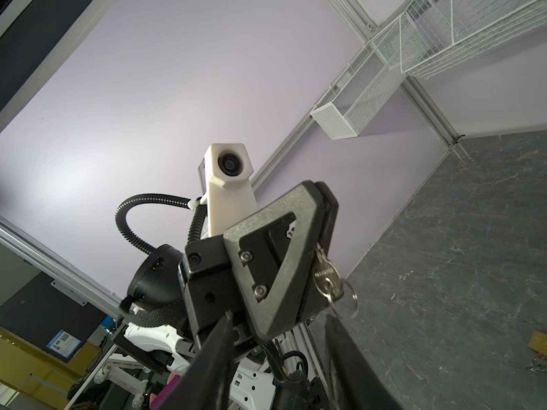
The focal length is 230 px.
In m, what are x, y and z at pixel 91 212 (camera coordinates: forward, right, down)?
(0.638, -0.494, 0.019)

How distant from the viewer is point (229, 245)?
15.2 cm

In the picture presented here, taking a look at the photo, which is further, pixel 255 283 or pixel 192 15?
pixel 192 15

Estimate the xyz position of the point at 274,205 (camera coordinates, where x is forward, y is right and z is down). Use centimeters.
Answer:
(12.2, 0.1, 0.0)

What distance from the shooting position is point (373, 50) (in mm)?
626

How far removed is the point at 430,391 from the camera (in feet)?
1.22

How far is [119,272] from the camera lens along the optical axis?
2.195 ft

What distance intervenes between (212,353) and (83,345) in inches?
37.02

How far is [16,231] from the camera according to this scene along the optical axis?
0.61 meters

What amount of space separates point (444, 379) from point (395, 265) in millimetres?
247

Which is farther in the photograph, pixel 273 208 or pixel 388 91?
pixel 388 91

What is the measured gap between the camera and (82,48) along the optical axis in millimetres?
581

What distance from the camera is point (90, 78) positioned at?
23.33 inches

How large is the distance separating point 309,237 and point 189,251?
0.08 metres

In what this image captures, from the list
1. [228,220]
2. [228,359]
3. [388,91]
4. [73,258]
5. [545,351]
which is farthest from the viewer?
[73,258]

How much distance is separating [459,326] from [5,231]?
3.339ft

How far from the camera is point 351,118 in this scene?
522 millimetres
